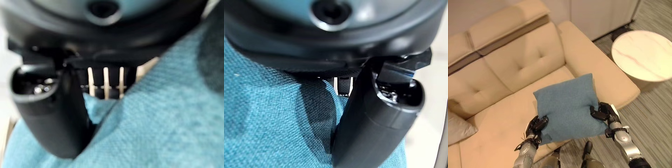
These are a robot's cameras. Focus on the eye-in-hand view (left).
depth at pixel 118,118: 8 cm
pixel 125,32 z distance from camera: 5 cm
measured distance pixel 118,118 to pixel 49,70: 5 cm
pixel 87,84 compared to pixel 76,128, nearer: pixel 76,128
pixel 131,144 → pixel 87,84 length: 9 cm
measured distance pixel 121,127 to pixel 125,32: 6 cm
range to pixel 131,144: 6 cm
